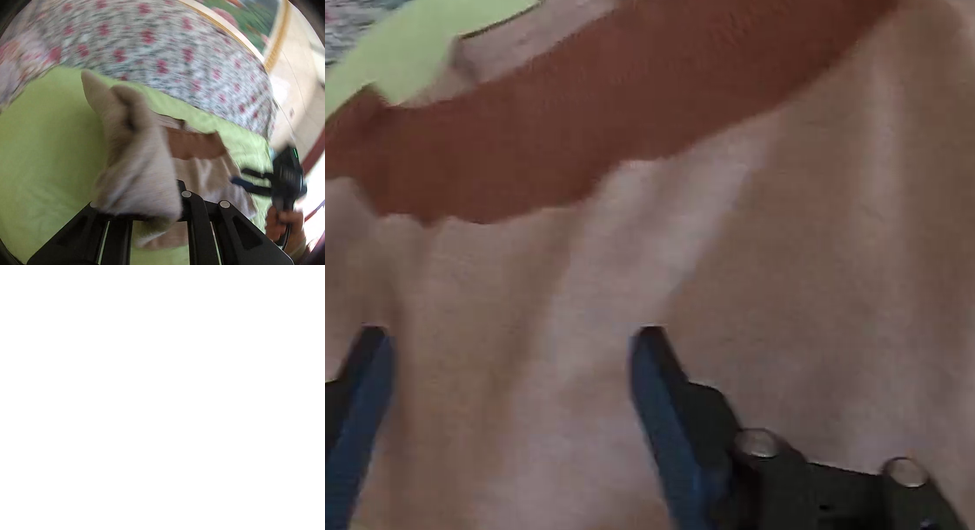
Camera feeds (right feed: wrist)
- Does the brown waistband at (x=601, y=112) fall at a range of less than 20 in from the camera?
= Yes.
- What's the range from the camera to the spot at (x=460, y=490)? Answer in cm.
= 21.2
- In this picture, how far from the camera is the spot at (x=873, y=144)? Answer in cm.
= 15.6
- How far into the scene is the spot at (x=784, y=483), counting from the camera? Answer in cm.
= 7.7
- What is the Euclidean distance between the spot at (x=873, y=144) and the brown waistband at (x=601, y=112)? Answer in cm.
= 12.0
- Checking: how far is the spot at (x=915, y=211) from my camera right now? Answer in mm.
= 141
